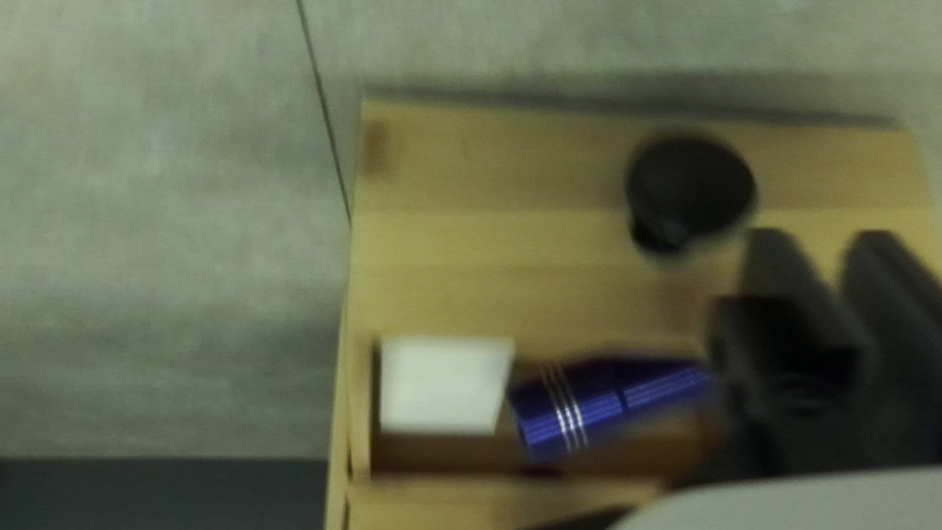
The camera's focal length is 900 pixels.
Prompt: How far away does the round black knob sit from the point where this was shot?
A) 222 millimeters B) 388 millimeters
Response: A) 222 millimeters

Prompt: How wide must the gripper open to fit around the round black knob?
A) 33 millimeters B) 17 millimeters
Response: A) 33 millimeters

